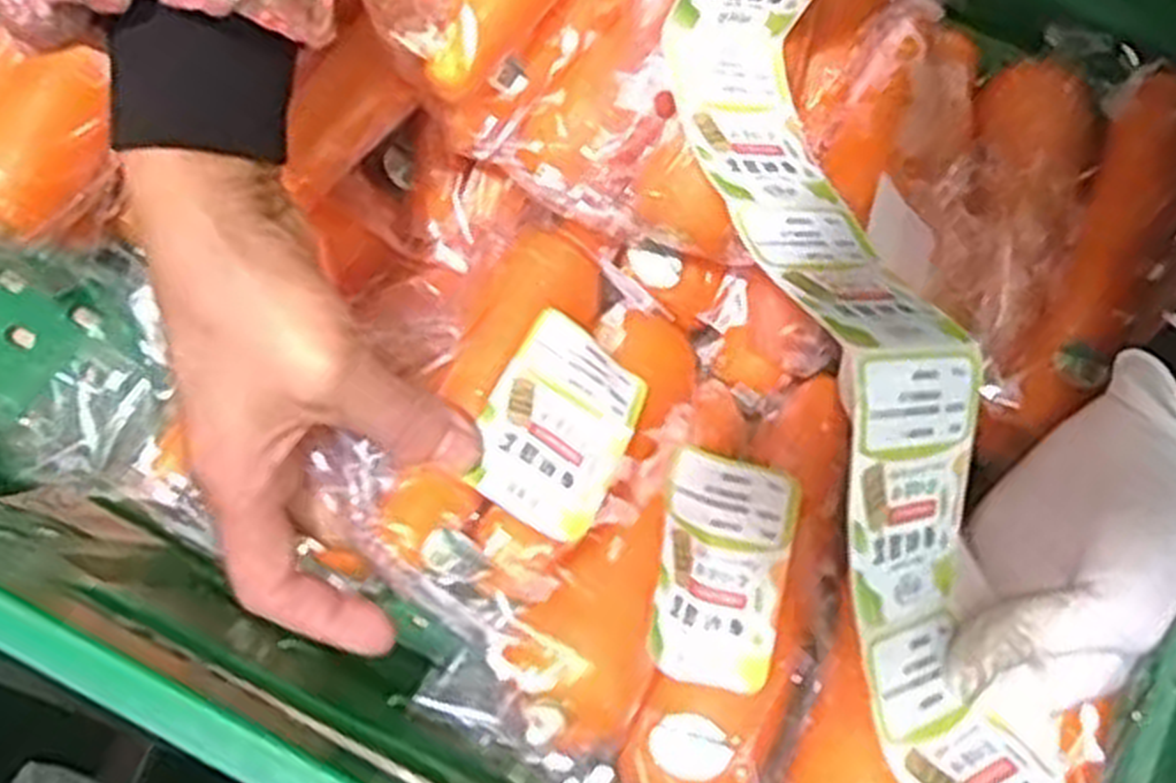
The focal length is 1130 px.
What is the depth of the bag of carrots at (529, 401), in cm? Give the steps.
Edges: (632, 301), (388, 577)
Physical size ~ 13.5 cm
Apparent size = sqrt((632 - 388)**2 + (577 - 301)**2) = 368 px
Depth = focal length * physical size / apparent size = 1130 * 13.5 / 368 = 41.5 cm
